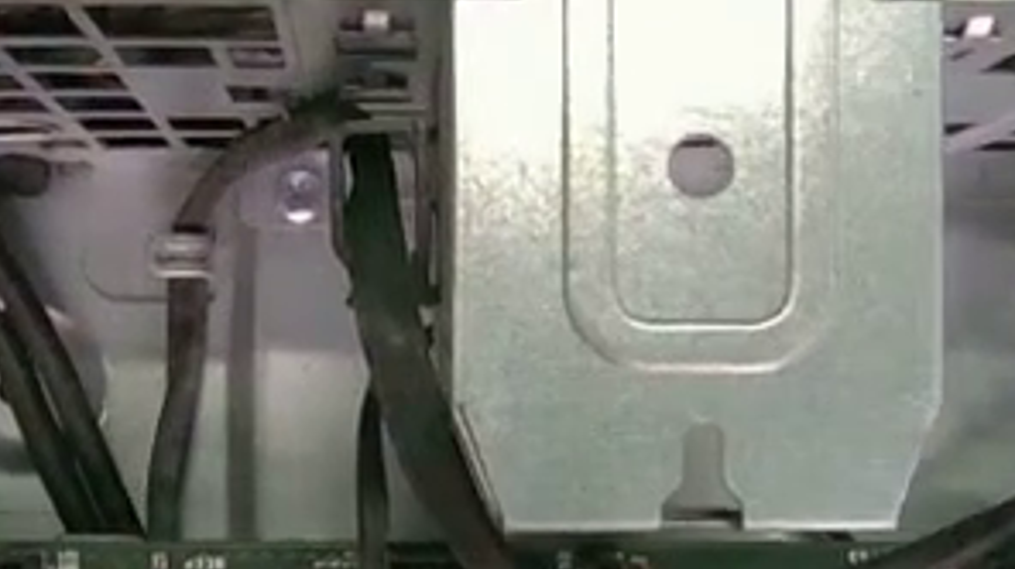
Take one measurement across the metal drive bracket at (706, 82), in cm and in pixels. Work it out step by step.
Actual span: about 4.8 cm
Opposite edges: (454, 82), (937, 82)
Span in the image = 937 - 454 = 483 px
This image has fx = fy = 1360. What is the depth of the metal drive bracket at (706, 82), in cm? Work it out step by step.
Depth = focal length * actual span / span in the image = 1360 * 4.8 / 483 = 13.5 cm
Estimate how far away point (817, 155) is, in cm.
13.4
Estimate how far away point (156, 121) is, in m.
0.200
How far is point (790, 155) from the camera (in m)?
0.134
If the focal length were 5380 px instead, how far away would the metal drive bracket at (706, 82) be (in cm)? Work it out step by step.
Depth = focal length * actual span / span in the image = 5380 * 4.8 / 483 = 53.5 cm
